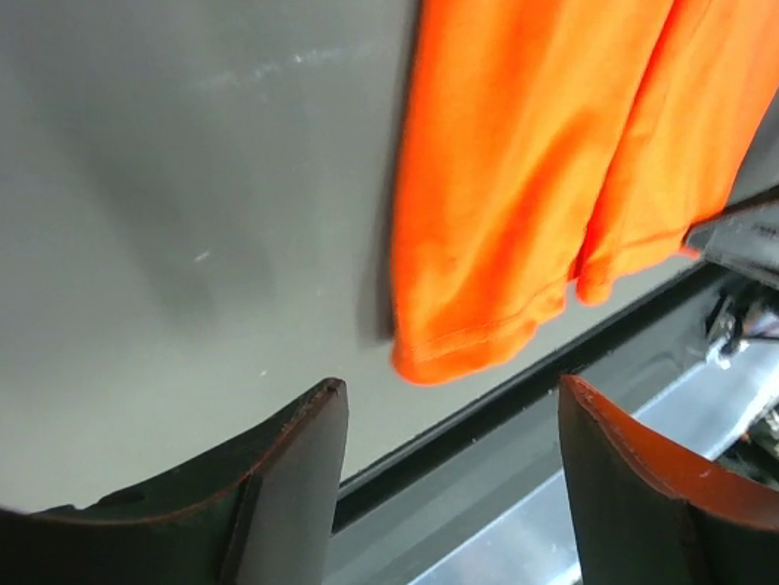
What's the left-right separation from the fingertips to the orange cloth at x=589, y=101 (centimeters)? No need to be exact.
Right: 4 centimeters.
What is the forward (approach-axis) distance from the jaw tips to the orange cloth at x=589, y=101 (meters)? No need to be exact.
0.09 meters.
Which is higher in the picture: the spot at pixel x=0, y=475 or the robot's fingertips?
The robot's fingertips.
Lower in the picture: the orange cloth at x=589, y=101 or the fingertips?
The fingertips.
